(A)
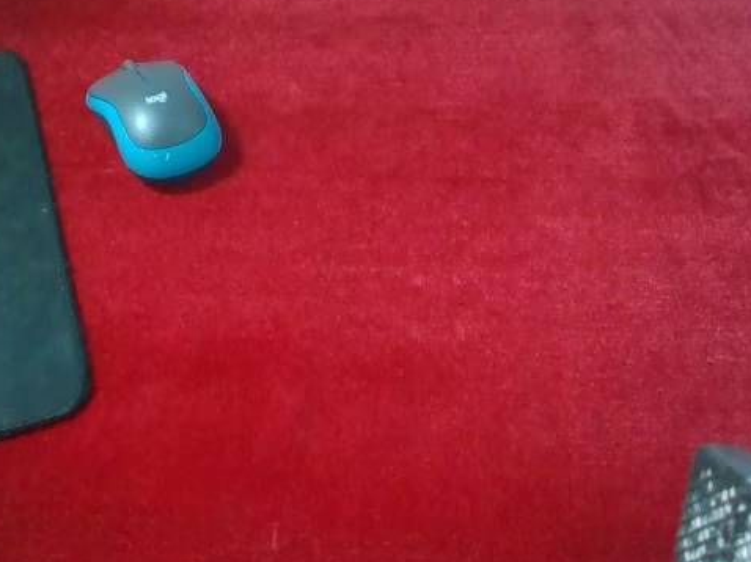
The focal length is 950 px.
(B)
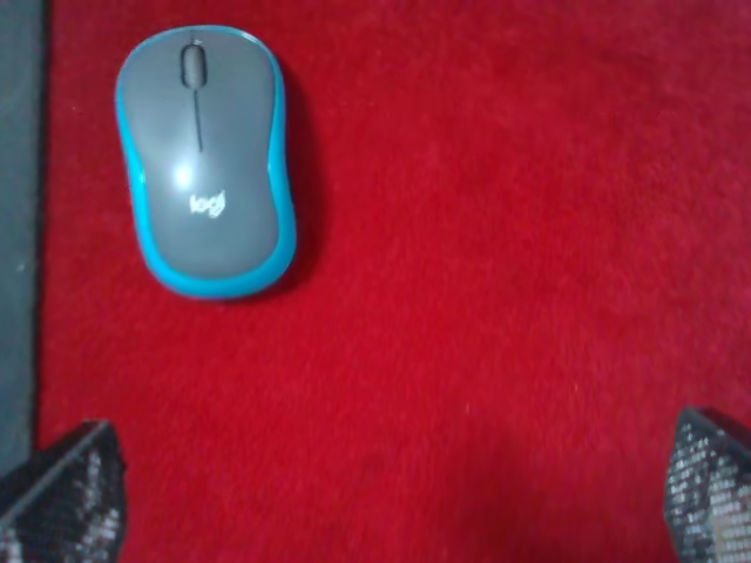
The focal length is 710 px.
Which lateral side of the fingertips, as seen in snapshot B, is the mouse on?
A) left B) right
A
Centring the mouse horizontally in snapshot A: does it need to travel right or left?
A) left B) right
B
